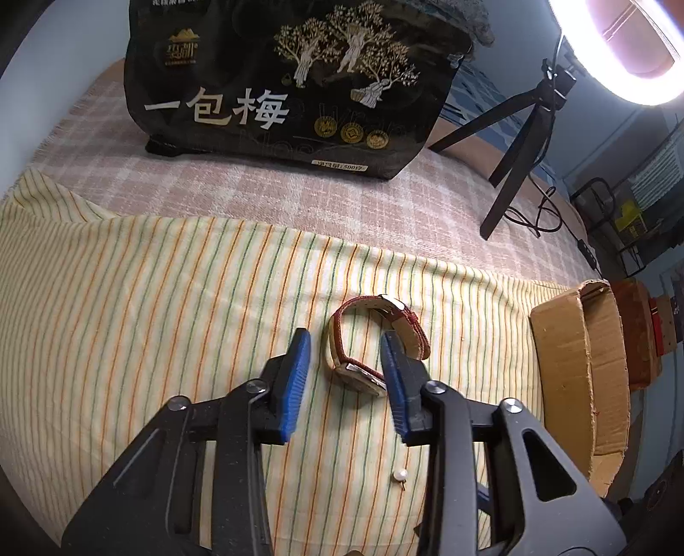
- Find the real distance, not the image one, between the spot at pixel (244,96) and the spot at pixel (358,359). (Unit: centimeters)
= 18.8
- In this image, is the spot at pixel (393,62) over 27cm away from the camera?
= Nope
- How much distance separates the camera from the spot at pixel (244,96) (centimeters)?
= 14.2
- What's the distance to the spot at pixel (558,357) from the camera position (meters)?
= 0.169
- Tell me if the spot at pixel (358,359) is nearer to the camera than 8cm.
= Nope
